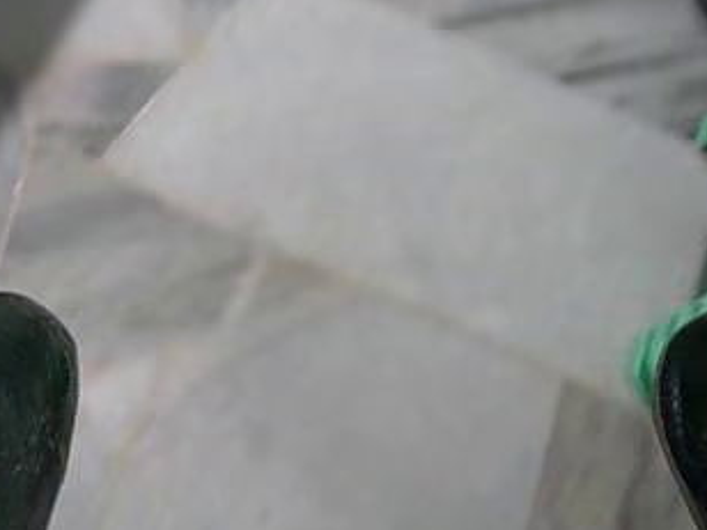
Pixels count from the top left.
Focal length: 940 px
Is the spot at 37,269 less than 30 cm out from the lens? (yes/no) No.
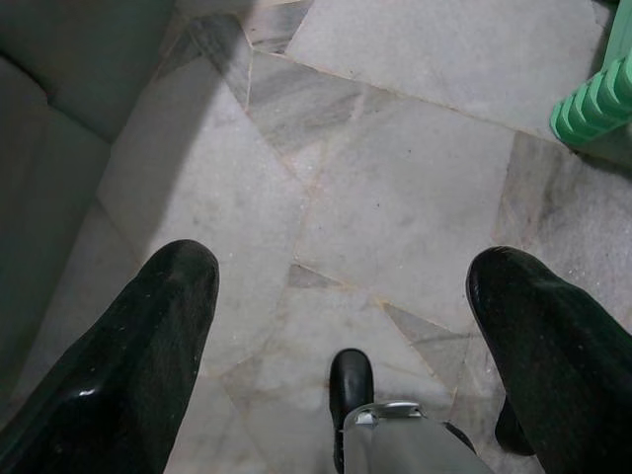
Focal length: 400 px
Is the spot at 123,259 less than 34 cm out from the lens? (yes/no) No.
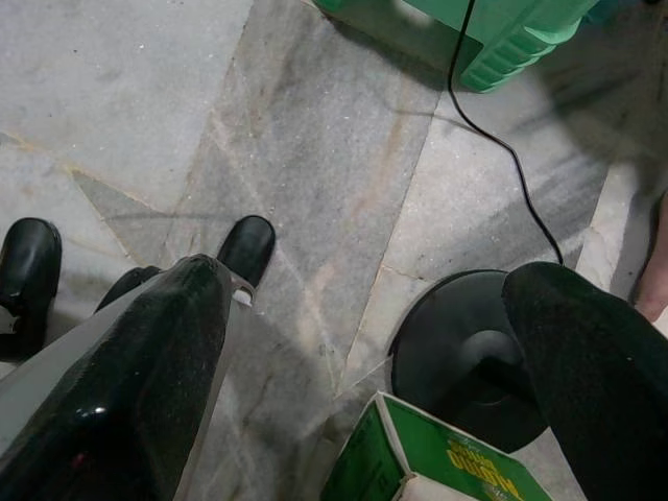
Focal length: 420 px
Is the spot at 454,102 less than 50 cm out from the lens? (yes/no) No.
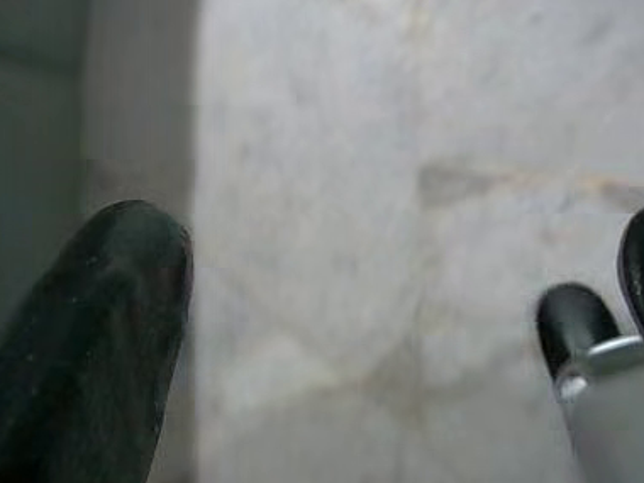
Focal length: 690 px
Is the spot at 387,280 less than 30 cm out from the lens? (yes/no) No.
